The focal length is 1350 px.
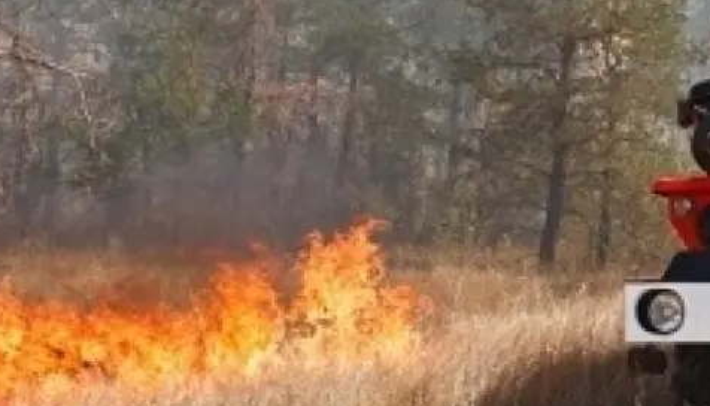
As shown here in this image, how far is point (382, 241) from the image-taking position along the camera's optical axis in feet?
113

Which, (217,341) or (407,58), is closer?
(217,341)

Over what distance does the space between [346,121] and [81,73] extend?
2852 centimetres

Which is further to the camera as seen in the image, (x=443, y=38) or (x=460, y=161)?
(x=443, y=38)

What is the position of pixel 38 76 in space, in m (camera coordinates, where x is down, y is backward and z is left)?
(-1.40, -14.78, 3.51)

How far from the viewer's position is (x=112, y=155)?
1203 inches

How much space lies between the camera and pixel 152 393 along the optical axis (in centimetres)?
815

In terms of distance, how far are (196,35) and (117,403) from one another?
94.3 feet

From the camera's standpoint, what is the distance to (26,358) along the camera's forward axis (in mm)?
11296

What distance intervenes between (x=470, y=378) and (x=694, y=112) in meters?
2.17

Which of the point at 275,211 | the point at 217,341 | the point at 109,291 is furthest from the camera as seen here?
the point at 275,211

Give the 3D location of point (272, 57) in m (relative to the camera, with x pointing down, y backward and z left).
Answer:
(-4.85, -44.75, 2.76)

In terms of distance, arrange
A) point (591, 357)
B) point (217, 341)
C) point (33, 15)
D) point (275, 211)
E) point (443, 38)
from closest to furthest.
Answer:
1. point (591, 357)
2. point (217, 341)
3. point (33, 15)
4. point (275, 211)
5. point (443, 38)

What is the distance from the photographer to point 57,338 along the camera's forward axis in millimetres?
11737

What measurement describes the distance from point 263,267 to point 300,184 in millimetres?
19510

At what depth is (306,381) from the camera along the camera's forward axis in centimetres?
828

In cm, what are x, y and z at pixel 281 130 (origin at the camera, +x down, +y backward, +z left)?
(-218, -4057, 223)

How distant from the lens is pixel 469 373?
28.4ft

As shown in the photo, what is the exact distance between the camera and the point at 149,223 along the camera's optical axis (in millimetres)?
22217

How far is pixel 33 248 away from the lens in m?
20.1

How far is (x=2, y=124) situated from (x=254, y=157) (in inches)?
771

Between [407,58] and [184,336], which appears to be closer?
[184,336]

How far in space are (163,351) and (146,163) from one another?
1975cm
